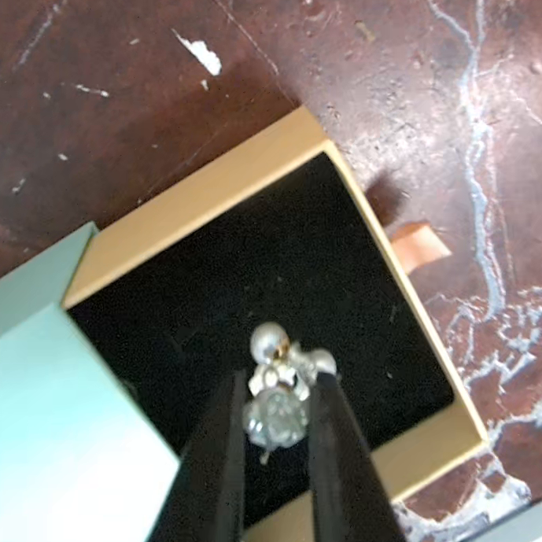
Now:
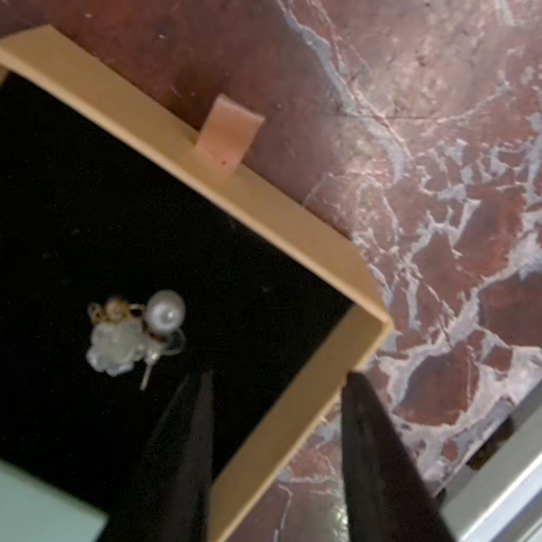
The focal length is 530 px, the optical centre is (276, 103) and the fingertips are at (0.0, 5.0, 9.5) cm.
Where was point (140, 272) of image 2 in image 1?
[305, 325]
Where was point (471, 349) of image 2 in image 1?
[478, 467]
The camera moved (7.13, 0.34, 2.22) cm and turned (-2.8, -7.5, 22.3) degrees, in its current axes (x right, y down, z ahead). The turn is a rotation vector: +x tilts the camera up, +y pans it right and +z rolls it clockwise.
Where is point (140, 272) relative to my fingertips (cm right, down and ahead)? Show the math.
Match in image 1: (305, 325)
Lens distortion: small
Corrected for the turn = (305, 325) rotated by (2.8, 7.5, -22.3) degrees = (451, 260)
Parallax in x = 451 - 140 = 311 px
Pixels from centre = 451 - 276 = 175 px
Depth = (focal length * move right - pixels from centre * move ahead) / parallax = (530 * 7.13 - 175 * 2.22) / 311 = (3778.9 - 388.5) / 311 = 3390.4 / 311 = 10.9 cm
Right of the camera ~ -2.8 cm
Down from the camera ~ 3.3 cm
Offset = (right, down, depth) - fingertips = (-2.8, 3.3, 10.9) - (0.0, 5.0, 9.5) = (-2.8, -1.7, 1.4) cm
Between the fingers? no
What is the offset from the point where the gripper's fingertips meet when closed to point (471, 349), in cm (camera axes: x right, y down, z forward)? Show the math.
Match in image 1: (478, 467)
Lens distortion: small
Corrected for the turn = (478, 467) rotated by (2.8, 7.5, -22.3) degrees = (681, 336)
Parallax in x = 681 - 471 = 210 px
Pixels from centre = 681 - 276 = 405 px
Depth = (focal length * move right - pixels from centre * move ahead) / parallax = (530 * 7.13 - 405 * 2.22) / 210 = (3778.9 - 899.1) / 210 = 2879.8 / 210 = 13.7 cm
Right of the camera ~ 5.1 cm
Down from the camera ~ 6.0 cm
Offset = (right, down, depth) - fingertips = (5.1, 6.0, 13.7) - (0.0, 5.0, 9.5) = (5.1, 1.0, 4.2) cm
Between the fingers? no
